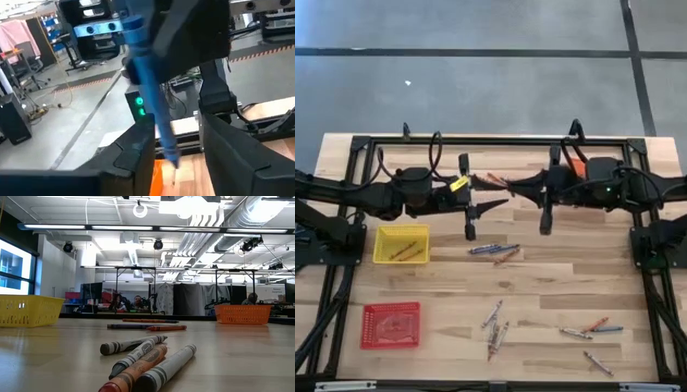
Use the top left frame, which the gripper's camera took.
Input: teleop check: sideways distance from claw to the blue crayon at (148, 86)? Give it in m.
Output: left: 0.015 m
